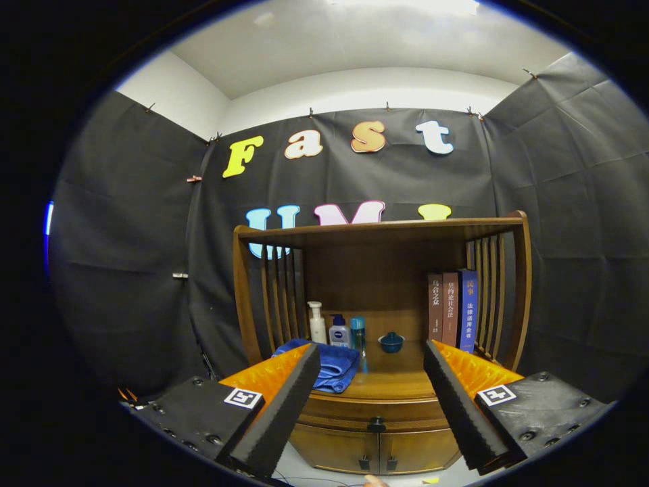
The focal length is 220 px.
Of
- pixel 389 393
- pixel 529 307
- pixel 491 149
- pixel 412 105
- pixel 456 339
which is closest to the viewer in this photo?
pixel 529 307

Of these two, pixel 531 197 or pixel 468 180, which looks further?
pixel 468 180

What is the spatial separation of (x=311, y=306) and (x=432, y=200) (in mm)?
818

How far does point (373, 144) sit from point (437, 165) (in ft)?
1.256

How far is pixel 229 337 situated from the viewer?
1.180 metres

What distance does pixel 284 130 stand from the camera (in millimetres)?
1289

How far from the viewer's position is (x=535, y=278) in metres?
0.640

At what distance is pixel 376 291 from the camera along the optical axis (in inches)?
27.17

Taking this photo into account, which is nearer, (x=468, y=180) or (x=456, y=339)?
(x=456, y=339)

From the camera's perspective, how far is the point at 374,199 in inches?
41.93

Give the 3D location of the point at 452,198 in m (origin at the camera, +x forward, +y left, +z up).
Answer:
(0.960, -0.632, 0.272)

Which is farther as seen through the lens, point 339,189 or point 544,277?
point 339,189

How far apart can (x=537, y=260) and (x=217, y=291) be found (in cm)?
170.3

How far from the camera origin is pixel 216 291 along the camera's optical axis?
1197 mm

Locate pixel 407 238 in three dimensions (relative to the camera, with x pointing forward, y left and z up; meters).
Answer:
(0.517, -0.202, 0.015)

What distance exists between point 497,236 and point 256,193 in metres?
1.210

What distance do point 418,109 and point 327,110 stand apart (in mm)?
605

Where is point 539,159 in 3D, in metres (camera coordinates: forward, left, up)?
(0.598, -0.979, 0.496)

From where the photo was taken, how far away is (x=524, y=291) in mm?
262

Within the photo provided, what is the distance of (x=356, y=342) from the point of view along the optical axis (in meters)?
0.559

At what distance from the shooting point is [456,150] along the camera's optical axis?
3.238ft

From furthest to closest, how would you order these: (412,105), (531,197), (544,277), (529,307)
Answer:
(412,105)
(531,197)
(544,277)
(529,307)

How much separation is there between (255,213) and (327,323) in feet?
2.739
